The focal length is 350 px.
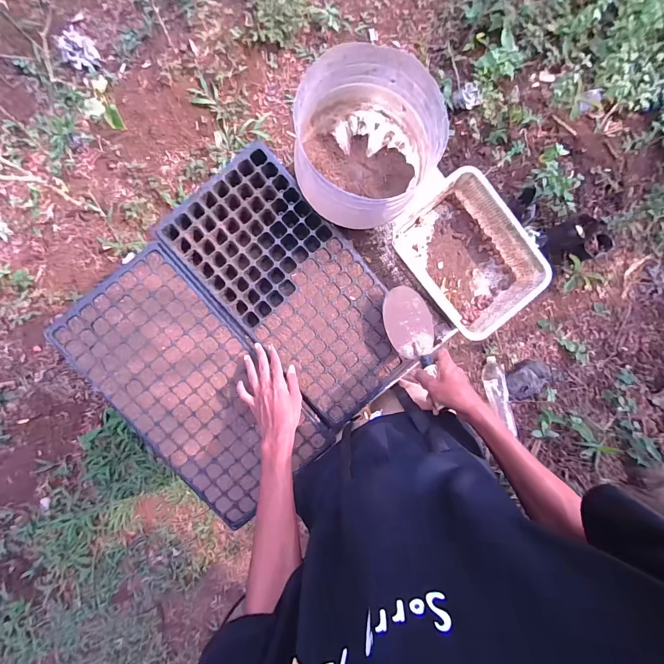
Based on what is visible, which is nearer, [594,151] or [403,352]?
[403,352]

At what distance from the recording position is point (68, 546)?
1.389 m

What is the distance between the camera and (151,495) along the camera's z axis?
1.409 m

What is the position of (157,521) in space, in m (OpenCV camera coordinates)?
(-0.716, 0.776, 1.426)

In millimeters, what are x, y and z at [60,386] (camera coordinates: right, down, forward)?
(-1036, 208, 1327)

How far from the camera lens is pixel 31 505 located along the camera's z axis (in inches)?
53.33

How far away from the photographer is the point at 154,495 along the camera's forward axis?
141.4cm

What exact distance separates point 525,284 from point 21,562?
2027 mm

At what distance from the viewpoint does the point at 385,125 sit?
0.703 meters

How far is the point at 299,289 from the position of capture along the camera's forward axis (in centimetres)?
69.0

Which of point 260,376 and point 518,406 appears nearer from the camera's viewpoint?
point 260,376

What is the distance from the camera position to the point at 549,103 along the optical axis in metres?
1.404

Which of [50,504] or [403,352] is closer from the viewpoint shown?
[403,352]

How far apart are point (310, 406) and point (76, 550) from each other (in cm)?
140.3

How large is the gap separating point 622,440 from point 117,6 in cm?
270.7

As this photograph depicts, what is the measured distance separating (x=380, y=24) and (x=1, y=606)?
2.810m

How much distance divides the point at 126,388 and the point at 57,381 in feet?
3.032

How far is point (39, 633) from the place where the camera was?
55.69 inches

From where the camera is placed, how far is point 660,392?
1.517 m

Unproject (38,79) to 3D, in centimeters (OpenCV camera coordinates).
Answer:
(-116.4, -99.9, 137.7)

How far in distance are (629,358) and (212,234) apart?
1.806m
